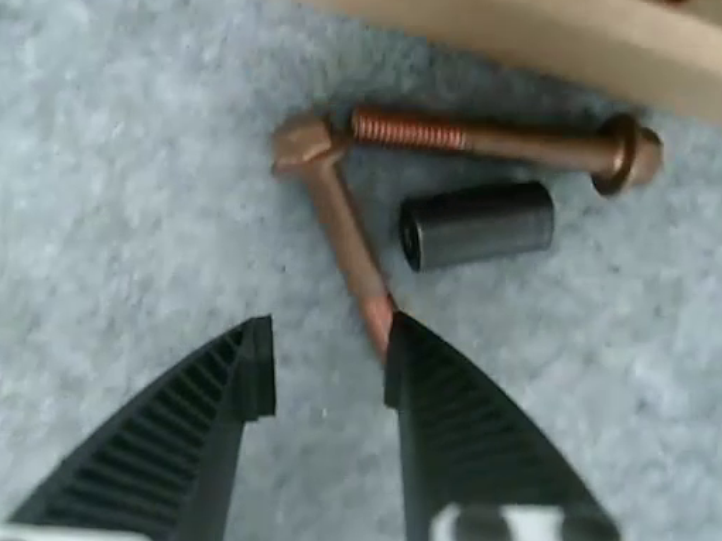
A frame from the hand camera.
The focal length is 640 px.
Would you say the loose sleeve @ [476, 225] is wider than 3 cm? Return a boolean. False
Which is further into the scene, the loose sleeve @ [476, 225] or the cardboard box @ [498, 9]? loose sleeve
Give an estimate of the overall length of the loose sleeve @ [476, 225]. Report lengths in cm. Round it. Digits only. 4
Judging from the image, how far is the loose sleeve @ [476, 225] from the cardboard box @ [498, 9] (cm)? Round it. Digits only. 6
